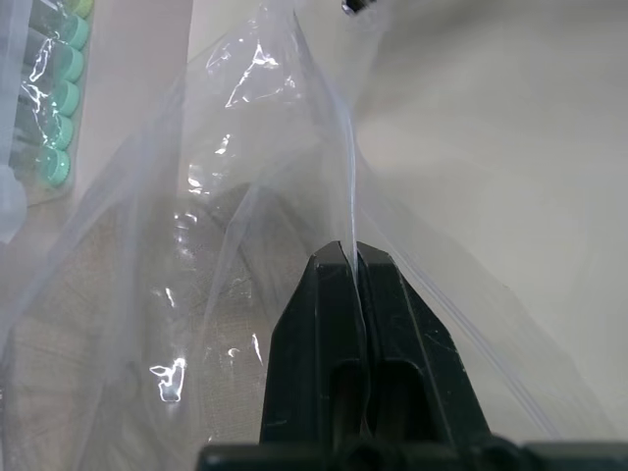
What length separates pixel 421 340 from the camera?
63mm

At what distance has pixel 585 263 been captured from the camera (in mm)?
159

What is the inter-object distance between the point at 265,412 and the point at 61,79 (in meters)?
0.410

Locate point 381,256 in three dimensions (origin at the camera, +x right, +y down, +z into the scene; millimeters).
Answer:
(14, 4, 81)

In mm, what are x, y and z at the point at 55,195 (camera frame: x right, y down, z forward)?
(-232, -36, 347)

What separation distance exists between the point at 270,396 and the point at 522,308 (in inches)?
5.69

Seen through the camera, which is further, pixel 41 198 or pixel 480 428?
pixel 41 198

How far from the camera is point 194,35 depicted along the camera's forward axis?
0.295 meters

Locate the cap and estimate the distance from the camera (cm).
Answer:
[55,167], 34.5 cm

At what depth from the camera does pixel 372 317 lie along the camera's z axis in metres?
0.066

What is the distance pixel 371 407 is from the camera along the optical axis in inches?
2.55

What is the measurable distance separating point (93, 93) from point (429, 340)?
0.401 metres

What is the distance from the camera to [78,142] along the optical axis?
35.8 cm

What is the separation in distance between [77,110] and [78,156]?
46 millimetres

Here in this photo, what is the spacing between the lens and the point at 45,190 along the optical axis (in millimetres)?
340

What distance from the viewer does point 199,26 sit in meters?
0.295
